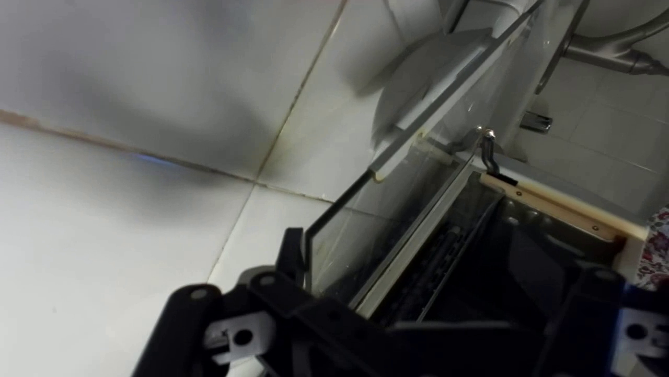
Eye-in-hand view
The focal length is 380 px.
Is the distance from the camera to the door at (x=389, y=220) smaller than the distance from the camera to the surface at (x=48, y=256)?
no

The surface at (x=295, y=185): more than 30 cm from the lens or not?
no

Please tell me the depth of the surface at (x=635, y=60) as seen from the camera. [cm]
approx. 85.2 cm

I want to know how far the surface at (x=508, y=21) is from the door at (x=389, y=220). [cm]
approx. 25.6 cm

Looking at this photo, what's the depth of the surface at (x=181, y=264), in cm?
approx. 14.7 cm

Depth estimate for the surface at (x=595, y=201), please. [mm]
approx. 367 mm

